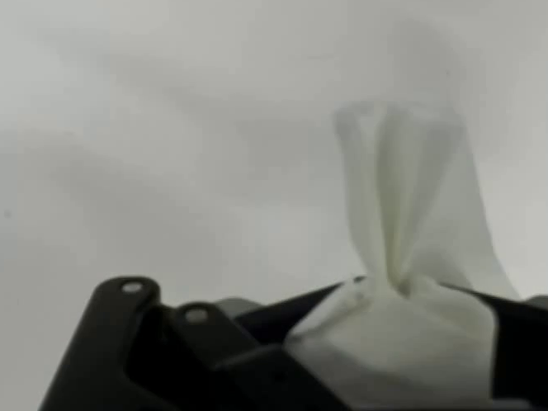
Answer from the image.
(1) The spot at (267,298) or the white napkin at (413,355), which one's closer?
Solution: The white napkin at (413,355)
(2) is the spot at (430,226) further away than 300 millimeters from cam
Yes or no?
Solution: No
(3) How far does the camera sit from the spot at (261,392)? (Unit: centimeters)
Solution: 9.1 centimeters
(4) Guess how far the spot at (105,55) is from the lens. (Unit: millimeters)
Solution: 240 millimeters
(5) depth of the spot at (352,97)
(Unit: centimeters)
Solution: 25.4 centimeters
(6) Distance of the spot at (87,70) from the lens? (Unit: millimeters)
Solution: 239 millimeters
